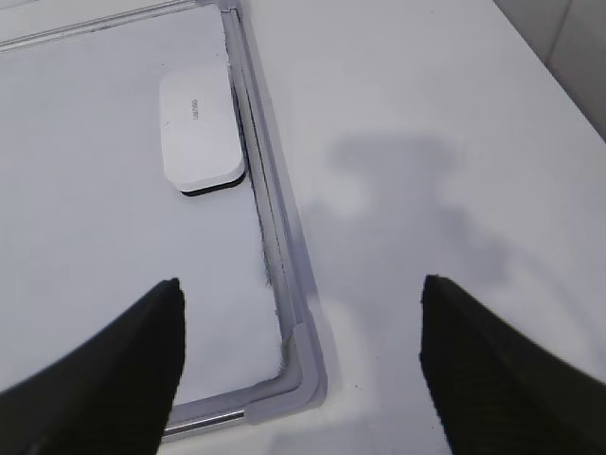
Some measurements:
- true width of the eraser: 6.3 centimeters
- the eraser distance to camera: 37.9 centimeters
